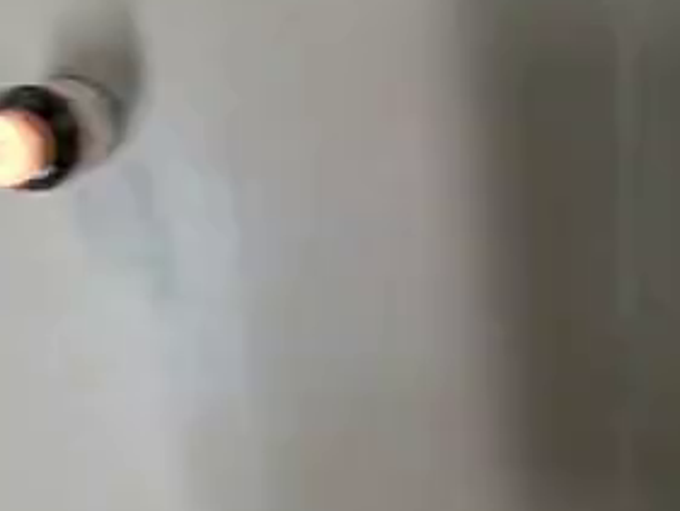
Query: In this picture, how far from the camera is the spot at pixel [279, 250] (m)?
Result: 0.472 m
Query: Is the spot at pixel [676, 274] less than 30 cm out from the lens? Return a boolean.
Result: false
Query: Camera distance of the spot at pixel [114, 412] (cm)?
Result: 49.7 cm
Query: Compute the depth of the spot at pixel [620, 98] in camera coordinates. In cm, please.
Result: 44.7 cm
